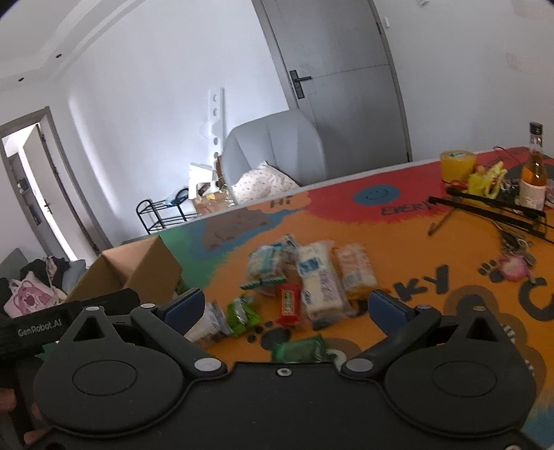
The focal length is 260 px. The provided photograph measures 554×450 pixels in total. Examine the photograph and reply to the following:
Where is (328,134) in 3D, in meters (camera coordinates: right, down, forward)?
(0.336, -0.726, 1.899)

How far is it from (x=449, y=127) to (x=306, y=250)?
1209 millimetres

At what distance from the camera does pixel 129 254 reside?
15.68 inches

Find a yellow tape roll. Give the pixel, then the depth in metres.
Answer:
[457,164], 0.401 metres

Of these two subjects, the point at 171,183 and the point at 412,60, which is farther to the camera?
the point at 171,183

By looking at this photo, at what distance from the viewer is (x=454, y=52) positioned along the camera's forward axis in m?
0.71

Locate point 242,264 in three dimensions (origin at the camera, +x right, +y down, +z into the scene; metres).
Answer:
(-0.071, 0.062, 0.422)

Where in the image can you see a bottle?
(535,173)

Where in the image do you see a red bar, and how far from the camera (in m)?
[290, 303], 0.288 m

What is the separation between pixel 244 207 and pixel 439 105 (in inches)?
46.82

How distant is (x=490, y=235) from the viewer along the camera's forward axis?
28.2 centimetres

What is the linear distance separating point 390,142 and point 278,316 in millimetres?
1939

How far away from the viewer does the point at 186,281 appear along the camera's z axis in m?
0.43

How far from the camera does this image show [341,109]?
178.2 cm

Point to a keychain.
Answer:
(512, 267)

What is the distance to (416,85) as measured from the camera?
1.29 meters

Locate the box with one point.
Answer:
(145,268)

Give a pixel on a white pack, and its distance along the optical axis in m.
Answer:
(320, 284), 0.285 m

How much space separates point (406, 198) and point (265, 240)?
0.27 meters

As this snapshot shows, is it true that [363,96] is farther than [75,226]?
No

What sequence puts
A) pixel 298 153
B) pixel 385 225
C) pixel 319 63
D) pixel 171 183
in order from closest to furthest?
1. pixel 385 225
2. pixel 298 153
3. pixel 319 63
4. pixel 171 183

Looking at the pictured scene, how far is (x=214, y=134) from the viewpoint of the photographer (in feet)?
6.21

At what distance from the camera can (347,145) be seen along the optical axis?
6.315ft
